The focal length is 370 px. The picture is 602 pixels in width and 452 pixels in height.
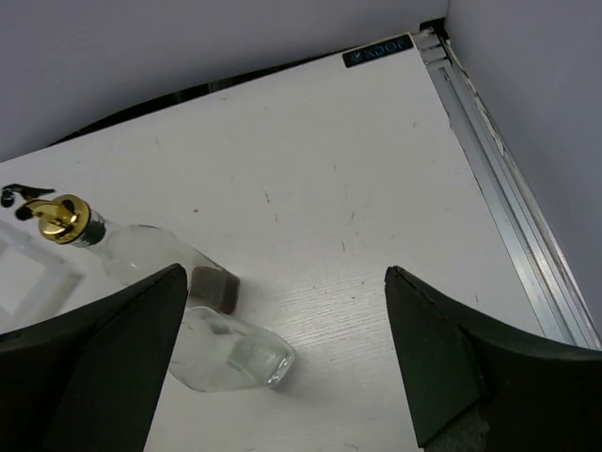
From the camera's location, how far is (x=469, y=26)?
53.1 cm

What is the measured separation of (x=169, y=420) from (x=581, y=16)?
60.6cm

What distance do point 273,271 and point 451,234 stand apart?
0.761ft

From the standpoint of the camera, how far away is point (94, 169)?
628 mm

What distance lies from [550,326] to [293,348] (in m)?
0.295

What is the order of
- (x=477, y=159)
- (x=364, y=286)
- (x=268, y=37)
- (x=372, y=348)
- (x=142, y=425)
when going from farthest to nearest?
1. (x=268, y=37)
2. (x=477, y=159)
3. (x=364, y=286)
4. (x=372, y=348)
5. (x=142, y=425)

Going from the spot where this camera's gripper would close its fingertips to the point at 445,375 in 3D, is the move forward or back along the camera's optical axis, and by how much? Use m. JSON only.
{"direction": "back", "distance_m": 0.061}

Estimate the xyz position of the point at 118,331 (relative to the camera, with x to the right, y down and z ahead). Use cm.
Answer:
(-4.6, 2.5, 9.2)

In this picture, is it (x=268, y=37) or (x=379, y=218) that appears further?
(x=268, y=37)

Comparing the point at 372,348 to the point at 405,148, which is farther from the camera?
the point at 405,148

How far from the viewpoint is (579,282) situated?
42.7 centimetres

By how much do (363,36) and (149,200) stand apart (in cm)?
43.9

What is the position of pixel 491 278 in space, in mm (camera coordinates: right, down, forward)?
(222, 54, 427)

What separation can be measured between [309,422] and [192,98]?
56.4 centimetres

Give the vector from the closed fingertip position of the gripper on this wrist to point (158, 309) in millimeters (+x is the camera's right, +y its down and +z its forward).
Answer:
(-40, 8, -31)

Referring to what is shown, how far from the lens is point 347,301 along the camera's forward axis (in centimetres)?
45.4

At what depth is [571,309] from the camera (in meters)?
0.421

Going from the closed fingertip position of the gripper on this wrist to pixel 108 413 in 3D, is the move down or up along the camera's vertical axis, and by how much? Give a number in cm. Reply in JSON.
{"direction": "down", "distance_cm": 2.7}

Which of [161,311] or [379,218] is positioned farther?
[379,218]

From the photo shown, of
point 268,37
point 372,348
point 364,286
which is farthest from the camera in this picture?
point 268,37

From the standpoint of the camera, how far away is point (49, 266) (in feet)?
1.748

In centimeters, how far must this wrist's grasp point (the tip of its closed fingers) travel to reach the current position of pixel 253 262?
35.8

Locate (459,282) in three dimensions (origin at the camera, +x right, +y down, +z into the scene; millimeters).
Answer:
(187, 59, 433)

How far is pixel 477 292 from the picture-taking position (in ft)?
1.394

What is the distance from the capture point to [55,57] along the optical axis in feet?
1.864

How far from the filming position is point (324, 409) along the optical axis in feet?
1.365

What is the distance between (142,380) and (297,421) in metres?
0.358
